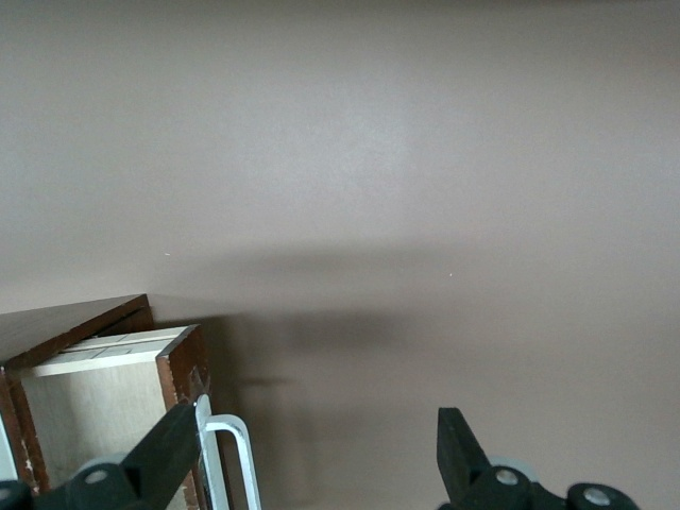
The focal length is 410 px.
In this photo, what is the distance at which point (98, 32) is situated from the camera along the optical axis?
0.434 m

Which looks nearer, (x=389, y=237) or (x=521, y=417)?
(x=389, y=237)

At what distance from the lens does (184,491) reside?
1.072ft

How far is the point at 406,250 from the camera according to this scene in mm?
478

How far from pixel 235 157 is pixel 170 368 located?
246 millimetres

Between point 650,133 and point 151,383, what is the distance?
0.587 m

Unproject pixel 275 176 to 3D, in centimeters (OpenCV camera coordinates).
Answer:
(-7.6, -9.4, 46.2)

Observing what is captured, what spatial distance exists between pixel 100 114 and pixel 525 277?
51.6 cm

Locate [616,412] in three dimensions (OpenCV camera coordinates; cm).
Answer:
(34.7, 19.2, 51.8)

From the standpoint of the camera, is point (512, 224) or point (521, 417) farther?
point (521, 417)

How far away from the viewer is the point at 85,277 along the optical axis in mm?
481

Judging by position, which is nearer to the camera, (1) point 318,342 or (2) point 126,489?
(2) point 126,489

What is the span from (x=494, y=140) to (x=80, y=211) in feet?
1.560

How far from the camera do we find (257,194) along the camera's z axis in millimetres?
466

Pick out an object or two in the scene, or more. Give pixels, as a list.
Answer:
- handle (228, 452)

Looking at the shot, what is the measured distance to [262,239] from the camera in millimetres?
475

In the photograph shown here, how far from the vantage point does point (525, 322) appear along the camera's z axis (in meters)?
0.496

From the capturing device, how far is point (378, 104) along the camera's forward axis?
44.9cm
